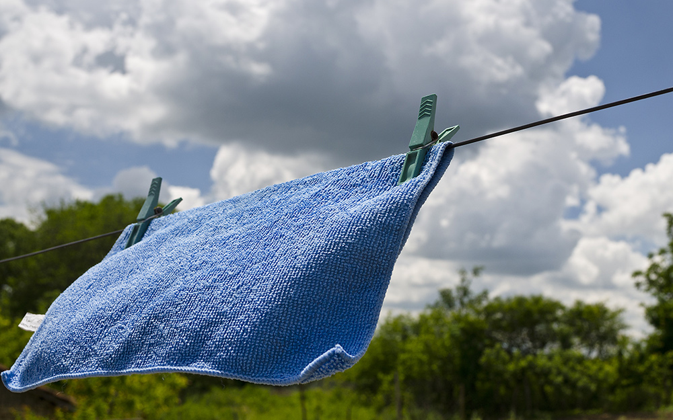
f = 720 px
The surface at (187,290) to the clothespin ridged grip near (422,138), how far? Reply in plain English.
Straight-line distance, the surface at (187,290) to the clothespin ridged grip near (422,138): 8.6 inches.
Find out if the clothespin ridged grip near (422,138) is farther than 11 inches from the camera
yes
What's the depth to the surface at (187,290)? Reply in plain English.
The surface at (187,290) lies at roughly 22.5 inches from the camera.
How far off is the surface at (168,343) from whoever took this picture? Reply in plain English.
Measured from the camera, the surface at (168,343) is 21.8 inches away.
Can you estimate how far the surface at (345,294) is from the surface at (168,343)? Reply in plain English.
The estimated distance from the surface at (345,294) to the surface at (168,343) is 6.0 inches.
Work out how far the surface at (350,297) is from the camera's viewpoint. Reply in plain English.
The estimated depth of the surface at (350,297) from the camera is 19.7 inches.
